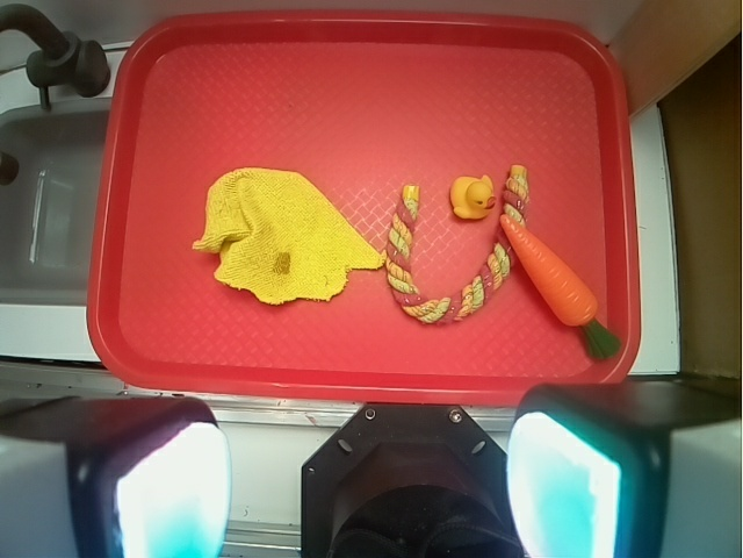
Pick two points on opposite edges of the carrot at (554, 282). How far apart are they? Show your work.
Physical span ≈ 12.7 cm
Endpoints: (500, 222), (616, 351)
Span in pixels = √((616 − 500)² + (351 − 222)²) = 173 px
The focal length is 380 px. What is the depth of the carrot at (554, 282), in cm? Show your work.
Distance = focal length × physical span ÷ span in pixels = 380 × 12.7 ÷ 173 = 27.9 cm
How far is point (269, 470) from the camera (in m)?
0.292
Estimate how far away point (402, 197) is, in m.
0.296
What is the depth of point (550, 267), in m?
0.268
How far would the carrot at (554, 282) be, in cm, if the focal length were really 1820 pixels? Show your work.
Distance = focal length × physical span ÷ span in pixels = 1820 × 12.7 ÷ 173 = 133.6 cm
